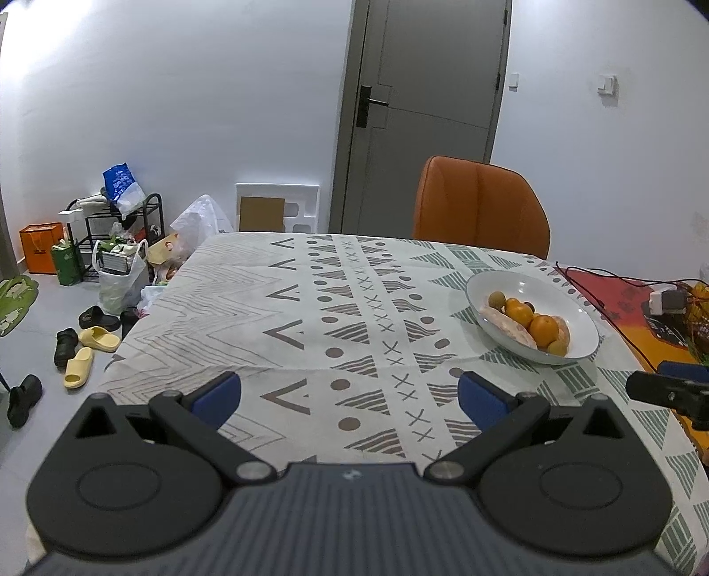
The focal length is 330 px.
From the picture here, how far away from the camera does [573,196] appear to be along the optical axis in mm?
1081

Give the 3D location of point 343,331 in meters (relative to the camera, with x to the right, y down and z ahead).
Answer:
(-0.008, 0.039, 0.363)

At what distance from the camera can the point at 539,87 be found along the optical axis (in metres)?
1.169

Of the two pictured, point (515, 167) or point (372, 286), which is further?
point (515, 167)

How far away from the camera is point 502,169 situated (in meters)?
0.903

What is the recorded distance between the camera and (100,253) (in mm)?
1349

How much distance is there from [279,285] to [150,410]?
36.6 cm

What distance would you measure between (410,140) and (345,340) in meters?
1.597

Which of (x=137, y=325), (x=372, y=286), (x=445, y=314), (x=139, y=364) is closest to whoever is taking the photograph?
(x=139, y=364)

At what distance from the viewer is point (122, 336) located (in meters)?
1.292

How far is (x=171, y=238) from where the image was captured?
1.615 metres

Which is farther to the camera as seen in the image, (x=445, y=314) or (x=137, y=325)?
(x=445, y=314)

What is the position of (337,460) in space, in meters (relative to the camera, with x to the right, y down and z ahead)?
(-0.010, 0.127, 0.231)

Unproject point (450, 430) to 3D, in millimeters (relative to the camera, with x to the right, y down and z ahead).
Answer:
(88, 119, 265)

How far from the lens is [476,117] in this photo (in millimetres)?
1581

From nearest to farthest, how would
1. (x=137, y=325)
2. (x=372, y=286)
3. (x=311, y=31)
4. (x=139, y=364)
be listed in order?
(x=139, y=364) < (x=137, y=325) < (x=372, y=286) < (x=311, y=31)

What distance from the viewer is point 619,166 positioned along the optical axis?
80.9cm

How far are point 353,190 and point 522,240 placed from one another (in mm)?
1078

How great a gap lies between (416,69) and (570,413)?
1.851m

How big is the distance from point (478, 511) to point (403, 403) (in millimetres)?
254

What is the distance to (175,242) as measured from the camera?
1.616 metres

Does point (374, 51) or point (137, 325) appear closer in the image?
point (137, 325)

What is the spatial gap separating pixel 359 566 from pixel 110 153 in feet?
7.156
